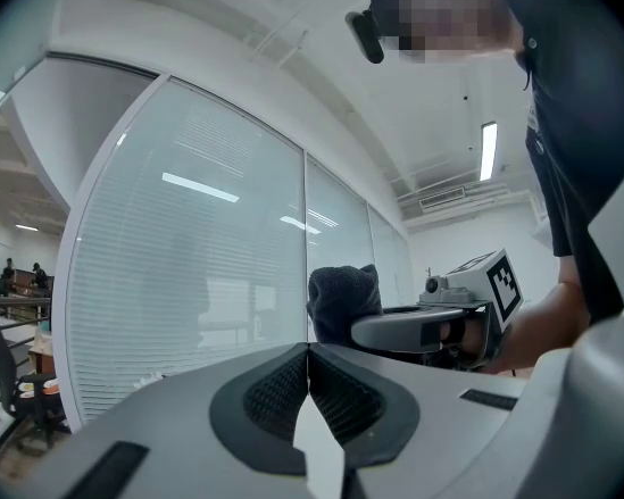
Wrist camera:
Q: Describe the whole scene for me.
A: This is an indoor room with white walls, ceiling lights and a row of glass panels with blinds. A person in a dark top stands at the right with a hand-held gripper that has a black and white marker on it, next to a dark, fuzzy cloth. Another gripper fills the bottom of the view, and people can be seen far off at the left.
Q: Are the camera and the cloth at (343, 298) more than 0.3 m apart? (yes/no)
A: No.
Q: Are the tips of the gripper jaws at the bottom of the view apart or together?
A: The tips of the jaws are together.
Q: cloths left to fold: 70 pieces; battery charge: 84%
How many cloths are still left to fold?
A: There are 70 pieces left to fold.
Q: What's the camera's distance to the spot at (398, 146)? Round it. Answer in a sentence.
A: The camera sees the spot at (398, 146) at a depth of 2.2 m.
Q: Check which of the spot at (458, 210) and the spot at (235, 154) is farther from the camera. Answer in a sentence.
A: Comparing the spot at (458, 210) with the spot at (235, 154), the object at greater depth is the spot at (458, 210).
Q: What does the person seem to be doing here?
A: They seem to be using a hand-held gripper to handle a dark, fuzzy cloth.
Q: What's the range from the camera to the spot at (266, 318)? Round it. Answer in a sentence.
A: The distance between the lens and the spot at (266, 318) is 0.8 m.
